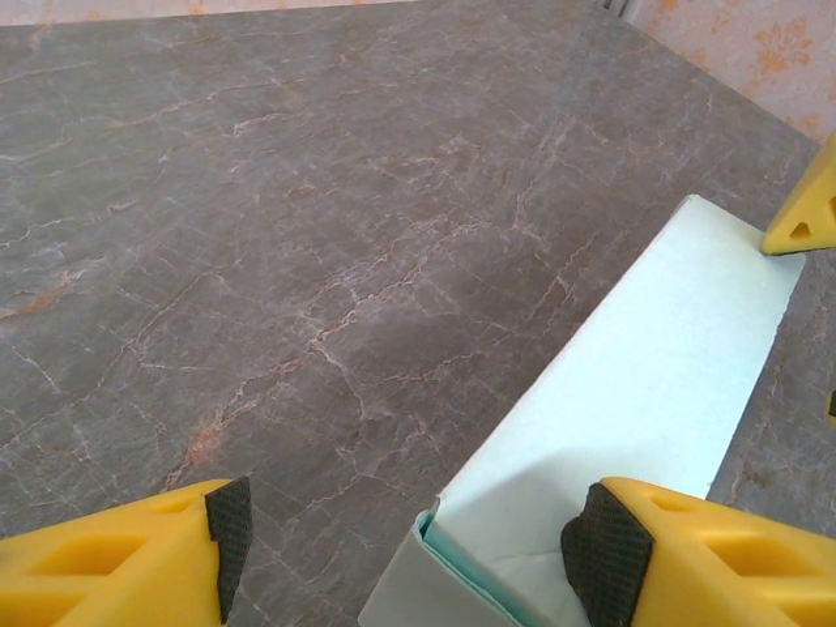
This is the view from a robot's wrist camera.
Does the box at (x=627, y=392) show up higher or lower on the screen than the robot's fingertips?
The box at (x=627, y=392) is higher in the image.
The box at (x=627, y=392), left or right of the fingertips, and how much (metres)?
0.05 m right, approximately.
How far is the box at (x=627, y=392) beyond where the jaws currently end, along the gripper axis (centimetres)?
3 cm.
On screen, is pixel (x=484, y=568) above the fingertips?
No.
